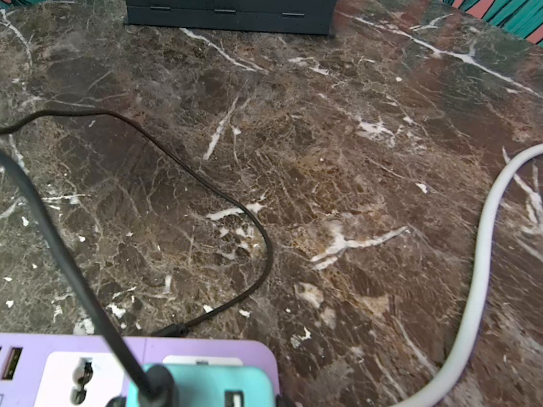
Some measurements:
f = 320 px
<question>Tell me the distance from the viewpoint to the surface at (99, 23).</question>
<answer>around 36.8 cm</answer>
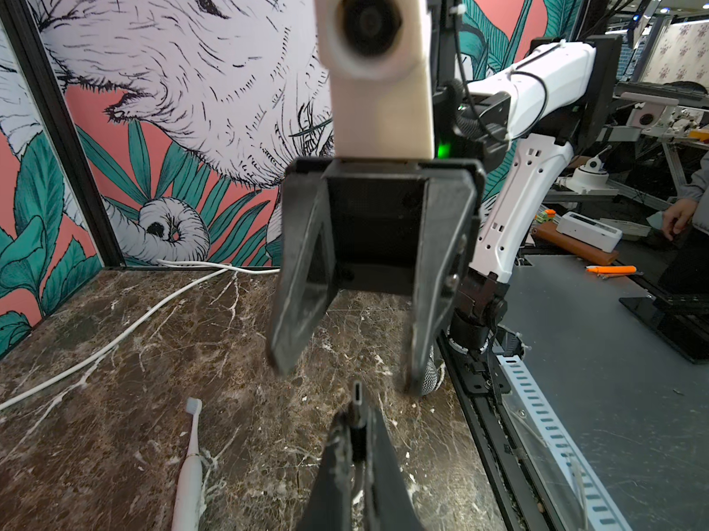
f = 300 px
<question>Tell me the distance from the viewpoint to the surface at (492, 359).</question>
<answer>around 49.6 cm</answer>
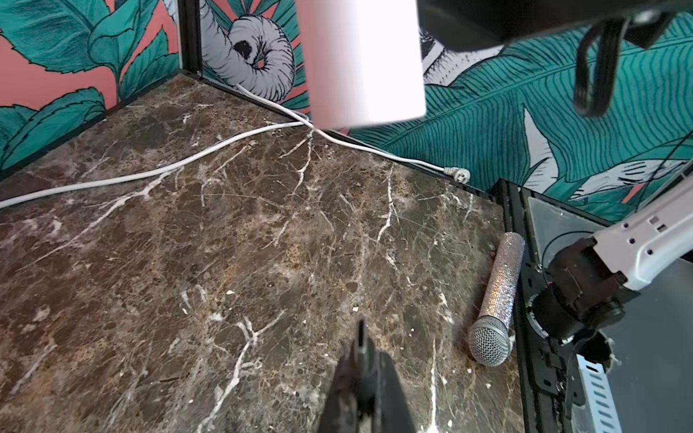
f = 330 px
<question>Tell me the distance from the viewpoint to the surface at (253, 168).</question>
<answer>around 57.0 cm</answer>
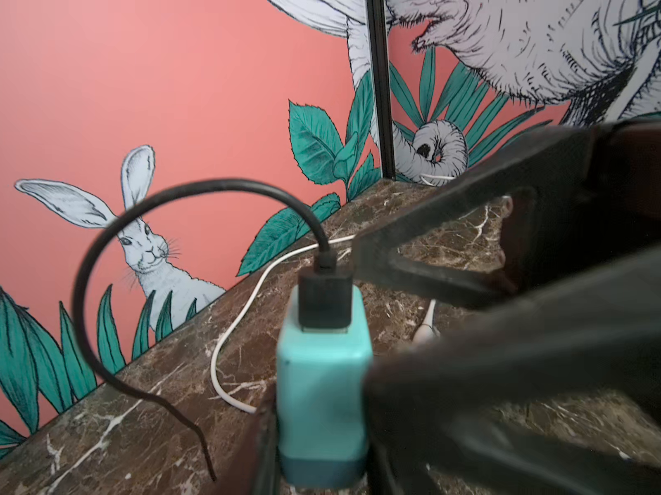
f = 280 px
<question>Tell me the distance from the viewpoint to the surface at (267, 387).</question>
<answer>around 37.9 cm</answer>
